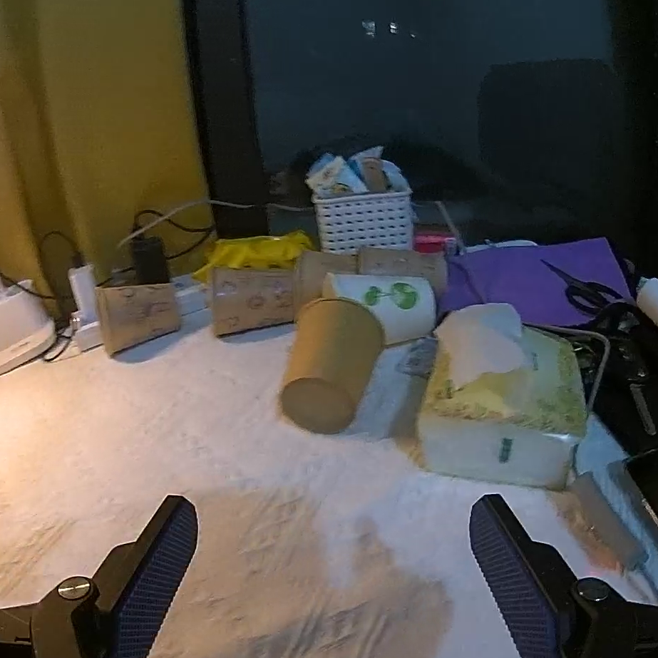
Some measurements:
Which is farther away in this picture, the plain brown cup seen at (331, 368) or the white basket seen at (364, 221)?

My answer is the white basket.

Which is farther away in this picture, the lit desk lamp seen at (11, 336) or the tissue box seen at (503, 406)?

My answer is the lit desk lamp.

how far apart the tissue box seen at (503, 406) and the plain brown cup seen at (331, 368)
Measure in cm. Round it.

Roughly 11 cm in a straight line.

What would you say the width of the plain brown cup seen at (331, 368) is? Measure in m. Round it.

roughly 0.06 m

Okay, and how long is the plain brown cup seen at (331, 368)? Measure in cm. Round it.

Roughly 10 cm at its longest.

